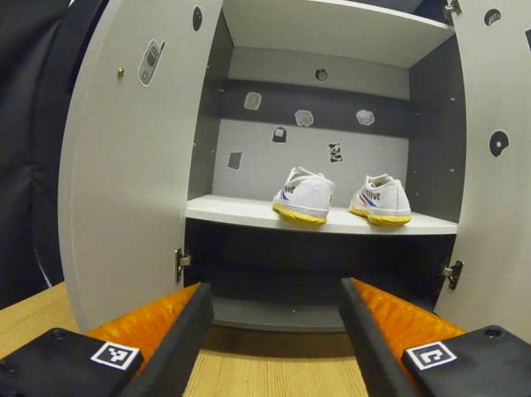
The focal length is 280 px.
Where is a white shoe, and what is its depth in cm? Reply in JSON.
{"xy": [302, 200], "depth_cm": 37.8}
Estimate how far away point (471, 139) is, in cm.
40.1
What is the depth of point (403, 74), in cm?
69.4
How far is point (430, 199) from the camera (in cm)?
54.6
